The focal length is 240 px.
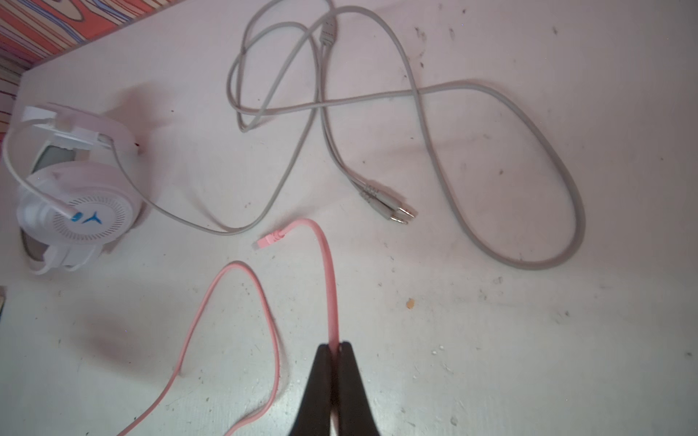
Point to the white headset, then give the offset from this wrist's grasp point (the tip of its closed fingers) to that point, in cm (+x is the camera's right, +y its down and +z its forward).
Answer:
[75,211], offset (-24.0, -5.5, 13.3)

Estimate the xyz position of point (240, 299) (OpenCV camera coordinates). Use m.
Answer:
(-0.095, 0.079, 0.247)

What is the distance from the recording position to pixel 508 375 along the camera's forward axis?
16.4cm

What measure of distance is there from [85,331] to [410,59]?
0.493 meters

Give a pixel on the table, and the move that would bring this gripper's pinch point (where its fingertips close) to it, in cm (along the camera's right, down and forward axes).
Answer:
[491,340], offset (11.0, 3.0, 7.6)

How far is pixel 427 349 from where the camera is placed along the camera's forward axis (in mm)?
183

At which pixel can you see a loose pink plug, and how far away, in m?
(269, 240), 0.246 m

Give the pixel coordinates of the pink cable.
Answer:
(330, 294)

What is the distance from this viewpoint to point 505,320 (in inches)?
6.67

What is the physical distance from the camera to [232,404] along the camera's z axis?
0.231m

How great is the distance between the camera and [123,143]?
0.299m

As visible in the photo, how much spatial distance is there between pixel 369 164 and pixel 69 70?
2.024 feet

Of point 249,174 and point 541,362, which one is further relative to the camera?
point 249,174

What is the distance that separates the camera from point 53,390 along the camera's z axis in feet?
1.065

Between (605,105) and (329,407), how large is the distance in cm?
24.7

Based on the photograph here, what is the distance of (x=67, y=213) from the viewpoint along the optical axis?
224 millimetres

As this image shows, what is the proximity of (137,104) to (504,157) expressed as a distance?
47.2 centimetres

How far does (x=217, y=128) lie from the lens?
0.297 metres

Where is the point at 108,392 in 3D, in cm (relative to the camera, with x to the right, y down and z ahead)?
(-26.8, 19.5, 28.9)

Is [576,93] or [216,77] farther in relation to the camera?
[216,77]

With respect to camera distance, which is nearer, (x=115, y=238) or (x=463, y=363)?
(x=463, y=363)
